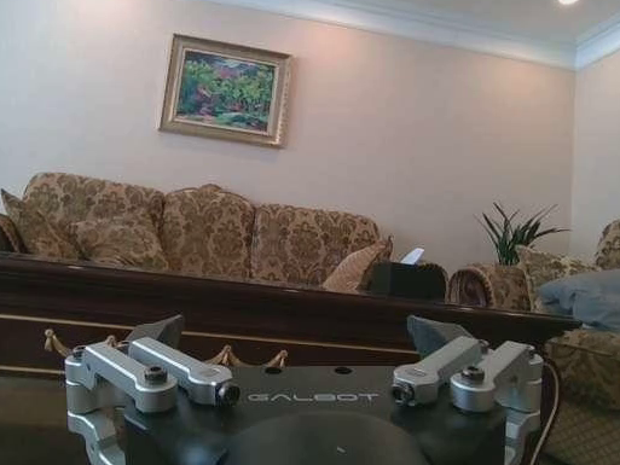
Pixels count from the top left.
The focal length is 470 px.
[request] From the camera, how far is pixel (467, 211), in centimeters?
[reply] Somewhere near 345.9 cm.
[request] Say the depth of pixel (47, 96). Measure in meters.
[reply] Close to 2.831 m.
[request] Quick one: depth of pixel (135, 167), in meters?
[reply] That's 2.933 m.
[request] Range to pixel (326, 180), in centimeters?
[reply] It's about 323.3 cm away.
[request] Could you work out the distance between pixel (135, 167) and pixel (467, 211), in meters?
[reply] About 2.300 m apart.
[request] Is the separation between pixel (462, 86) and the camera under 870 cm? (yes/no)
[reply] Yes
